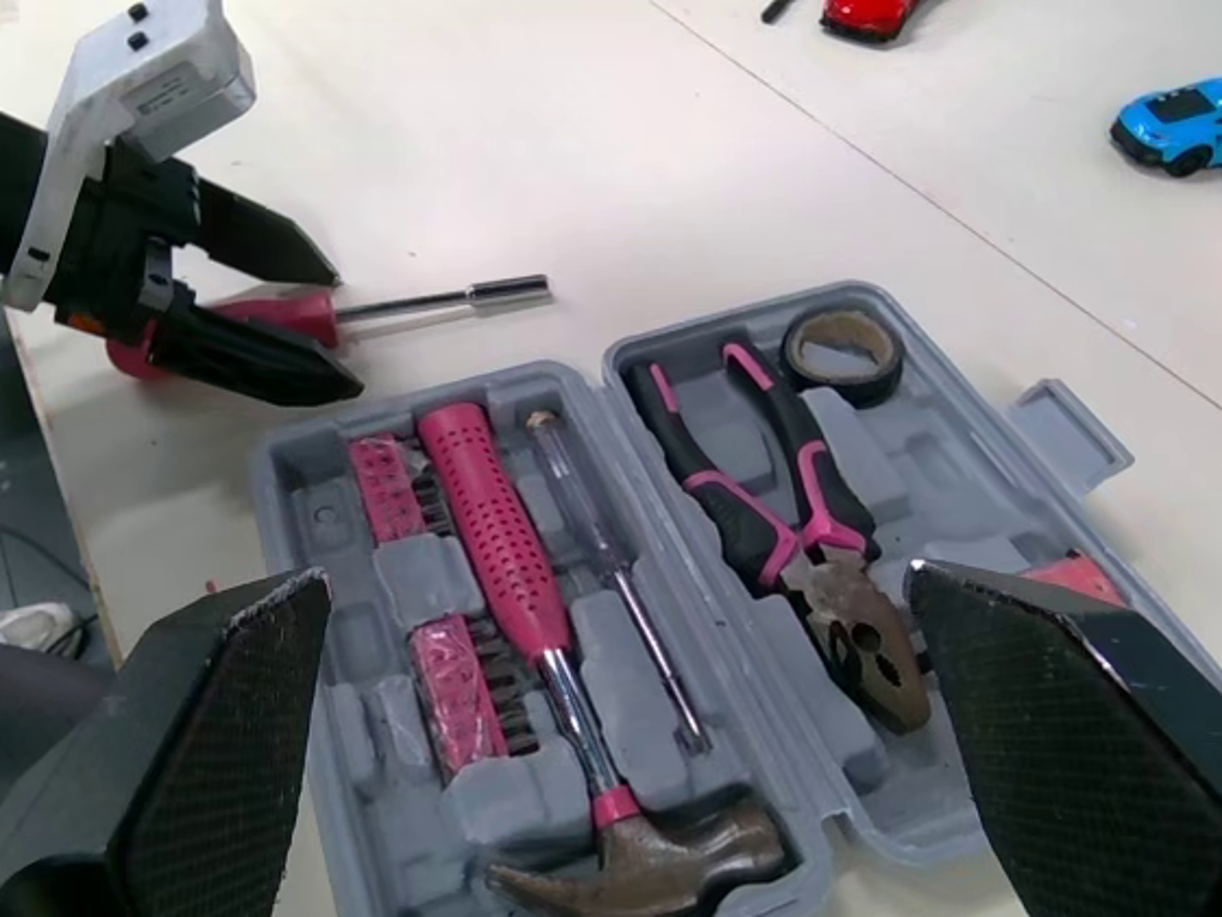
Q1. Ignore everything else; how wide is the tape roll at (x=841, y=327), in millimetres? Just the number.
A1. 42

